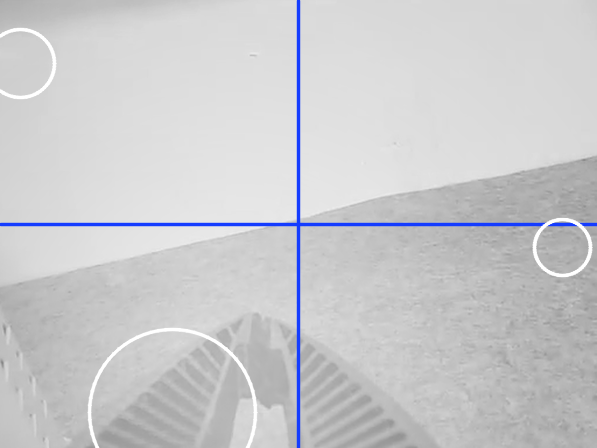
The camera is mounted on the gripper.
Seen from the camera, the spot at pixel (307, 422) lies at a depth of 3.6 inches.
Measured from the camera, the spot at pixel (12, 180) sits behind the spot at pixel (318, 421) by 13.4 inches.
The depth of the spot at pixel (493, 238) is 16.8 inches.
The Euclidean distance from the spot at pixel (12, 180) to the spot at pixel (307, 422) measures 16.5 inches.
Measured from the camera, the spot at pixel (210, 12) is 16.2 inches away.
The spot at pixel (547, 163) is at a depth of 21.1 inches.
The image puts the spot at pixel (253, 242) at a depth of 18.7 inches.
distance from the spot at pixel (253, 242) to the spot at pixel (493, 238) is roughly 8.0 inches
